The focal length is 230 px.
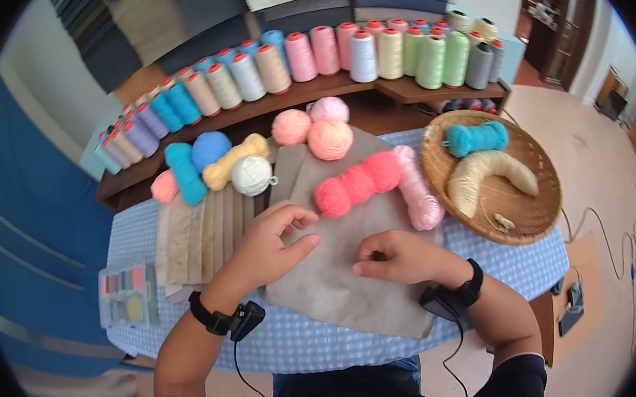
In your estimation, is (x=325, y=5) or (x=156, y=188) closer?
(x=325, y=5)

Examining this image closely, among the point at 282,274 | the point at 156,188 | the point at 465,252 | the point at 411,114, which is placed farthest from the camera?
the point at 411,114

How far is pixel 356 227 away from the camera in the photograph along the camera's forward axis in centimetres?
36.4

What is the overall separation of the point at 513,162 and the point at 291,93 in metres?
0.49

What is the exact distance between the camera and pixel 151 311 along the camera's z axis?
345 mm

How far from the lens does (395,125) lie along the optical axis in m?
0.51

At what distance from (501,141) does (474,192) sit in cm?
15.4

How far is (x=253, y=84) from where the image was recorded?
426mm

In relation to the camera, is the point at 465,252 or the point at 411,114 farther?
the point at 411,114

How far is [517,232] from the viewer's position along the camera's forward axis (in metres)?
0.29

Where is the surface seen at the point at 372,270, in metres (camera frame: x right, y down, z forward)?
(0.070, 0.093, 0.283)

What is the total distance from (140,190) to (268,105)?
502 mm

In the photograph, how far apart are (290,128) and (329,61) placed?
17.6 cm

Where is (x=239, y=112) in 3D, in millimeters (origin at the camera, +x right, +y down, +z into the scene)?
(-174, -192, 465)

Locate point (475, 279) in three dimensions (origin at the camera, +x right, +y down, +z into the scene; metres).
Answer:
(0.206, 0.105, 0.233)

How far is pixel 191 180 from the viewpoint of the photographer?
0.43 meters

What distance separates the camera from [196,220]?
433 mm

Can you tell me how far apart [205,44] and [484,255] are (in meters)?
0.69

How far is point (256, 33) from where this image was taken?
0.40 metres

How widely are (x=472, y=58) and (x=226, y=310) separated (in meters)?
0.60

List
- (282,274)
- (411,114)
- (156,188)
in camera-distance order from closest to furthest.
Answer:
(282,274)
(156,188)
(411,114)

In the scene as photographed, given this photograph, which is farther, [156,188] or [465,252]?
[156,188]

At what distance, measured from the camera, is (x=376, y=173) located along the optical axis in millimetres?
335
